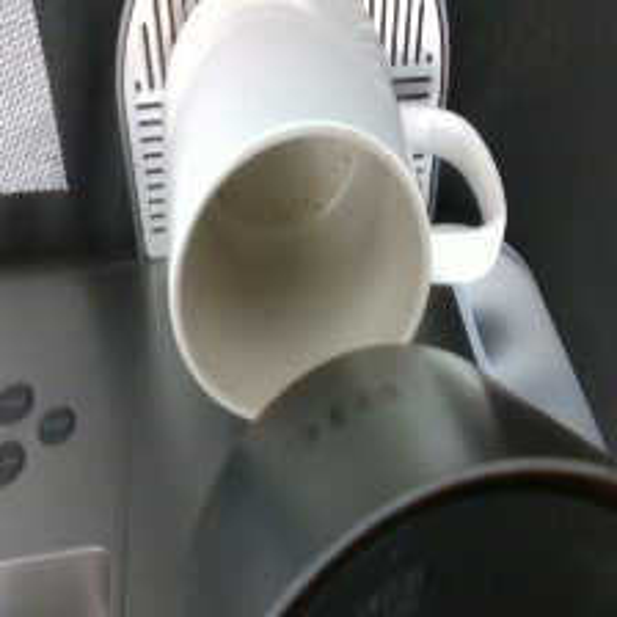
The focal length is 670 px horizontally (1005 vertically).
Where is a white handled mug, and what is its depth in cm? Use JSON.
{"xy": [304, 235], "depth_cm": 32.5}
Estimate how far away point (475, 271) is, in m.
0.258
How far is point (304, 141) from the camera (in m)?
0.313
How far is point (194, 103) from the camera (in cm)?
25.2
